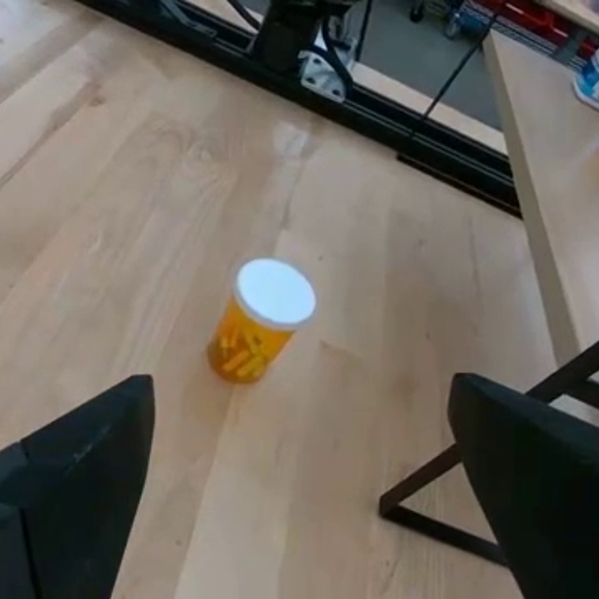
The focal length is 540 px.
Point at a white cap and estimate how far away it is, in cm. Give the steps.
Position in the image: (273, 290)
Endpoints: (237, 275), (311, 312)
Size in the image = √((311 - 237)² + (312 - 275)²) = 83 px
Actual size ≈ 4.4 cm
Distance = focal length × actual size / size in the image = 540 × 4.4 / 83 = 28.6 cm
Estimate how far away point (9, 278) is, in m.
0.311
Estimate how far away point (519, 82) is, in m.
0.401
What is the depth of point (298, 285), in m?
0.295
